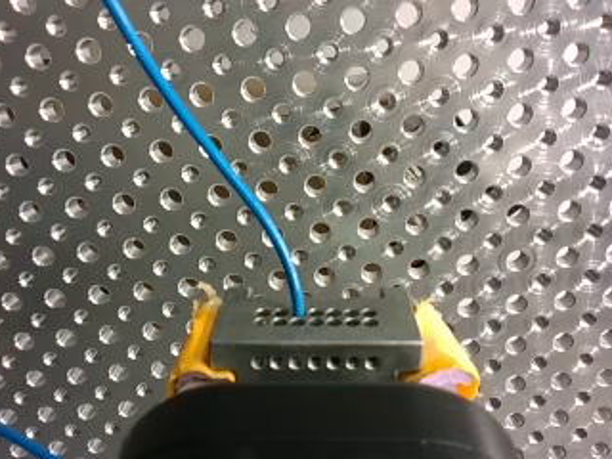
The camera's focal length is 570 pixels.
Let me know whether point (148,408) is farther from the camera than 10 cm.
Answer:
Yes
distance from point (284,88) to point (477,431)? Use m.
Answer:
0.169 m
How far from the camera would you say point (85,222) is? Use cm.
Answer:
24.4 cm
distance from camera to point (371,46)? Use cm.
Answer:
21.7 cm
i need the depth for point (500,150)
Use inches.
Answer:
8.9 in
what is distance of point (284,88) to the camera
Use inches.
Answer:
8.8 in
